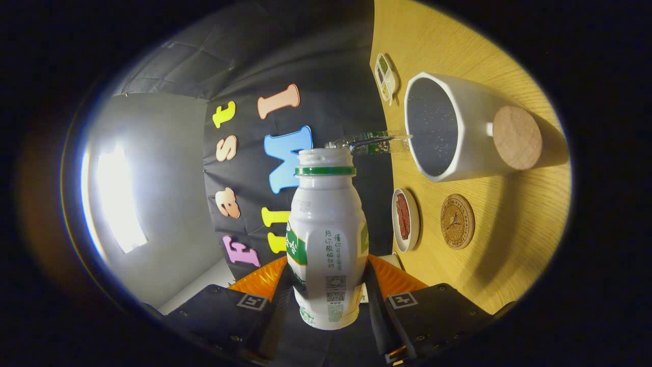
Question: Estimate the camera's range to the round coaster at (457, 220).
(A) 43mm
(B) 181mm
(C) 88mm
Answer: (B) 181mm

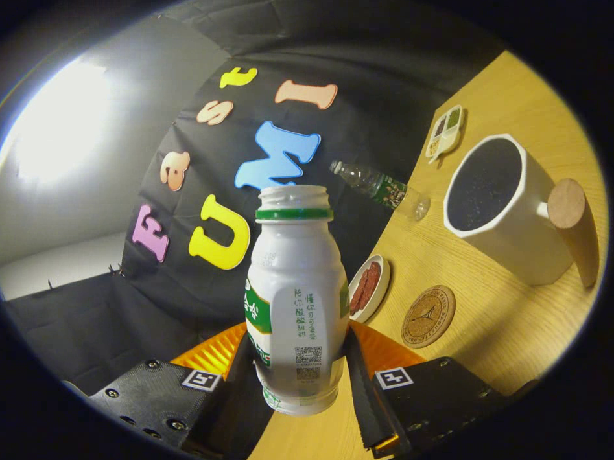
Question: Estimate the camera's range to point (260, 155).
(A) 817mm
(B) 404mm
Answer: (A) 817mm

